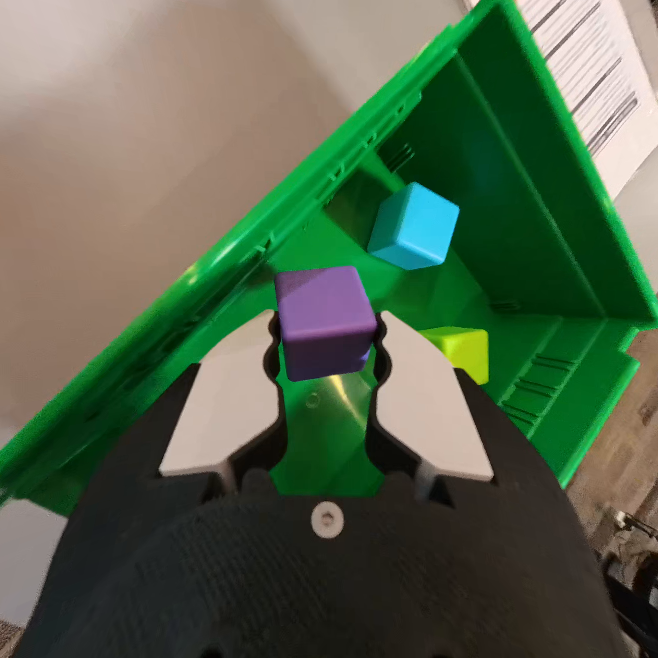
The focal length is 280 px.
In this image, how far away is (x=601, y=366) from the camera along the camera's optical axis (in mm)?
180

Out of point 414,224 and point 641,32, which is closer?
point 414,224

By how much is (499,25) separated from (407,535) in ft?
0.639

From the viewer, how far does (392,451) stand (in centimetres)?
7.0

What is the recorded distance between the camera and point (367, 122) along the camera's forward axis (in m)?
0.103

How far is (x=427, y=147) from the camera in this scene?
0.604ft

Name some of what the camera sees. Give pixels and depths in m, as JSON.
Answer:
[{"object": "light blue cube", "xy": [414, 226], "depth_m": 0.177}, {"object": "white slatted panel", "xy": [598, 71], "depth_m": 0.280}, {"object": "green plastic bin", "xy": [534, 185], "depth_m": 0.162}, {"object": "purple cube", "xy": [324, 320], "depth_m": 0.116}, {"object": "lime green cube", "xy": [463, 350], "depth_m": 0.198}]

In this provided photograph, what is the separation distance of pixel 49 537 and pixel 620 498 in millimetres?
2586

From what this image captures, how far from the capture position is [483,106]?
0.148 m

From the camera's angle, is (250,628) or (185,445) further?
(185,445)

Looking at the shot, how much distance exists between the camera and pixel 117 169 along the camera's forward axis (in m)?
0.160

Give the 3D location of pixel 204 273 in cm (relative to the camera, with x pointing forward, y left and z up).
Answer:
(8.6, 3.9, 1.7)

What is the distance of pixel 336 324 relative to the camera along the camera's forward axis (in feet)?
0.380

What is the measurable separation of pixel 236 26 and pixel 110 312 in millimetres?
194

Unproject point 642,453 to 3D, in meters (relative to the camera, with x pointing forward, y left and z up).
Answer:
(1.689, -1.916, -0.762)

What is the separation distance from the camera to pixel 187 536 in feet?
0.157

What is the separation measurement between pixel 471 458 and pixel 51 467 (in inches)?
6.35
